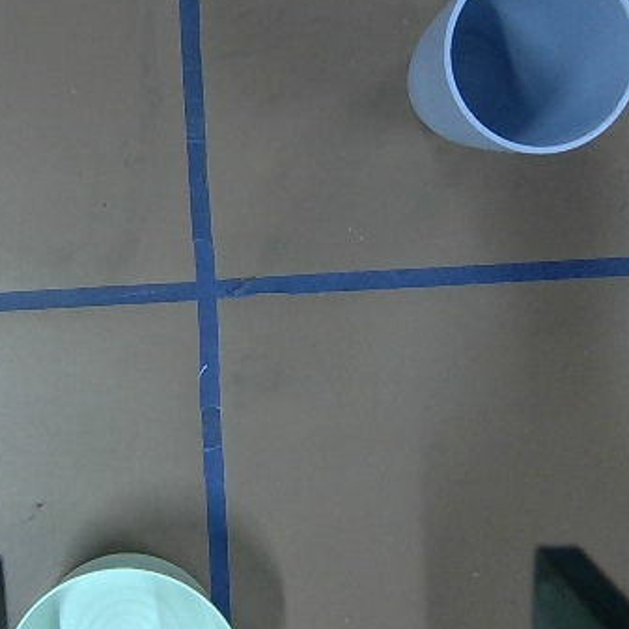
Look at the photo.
The left/right gap between the gripper fingers and the cup near [525, 69] measures 15 centimeters to the right.
To point right at the cup near [525, 69], the image-frame shift for the gripper is up.
Along the gripper's pointing direction, the cup near [525, 69] lies ahead of the fingertips by 28 centimeters.
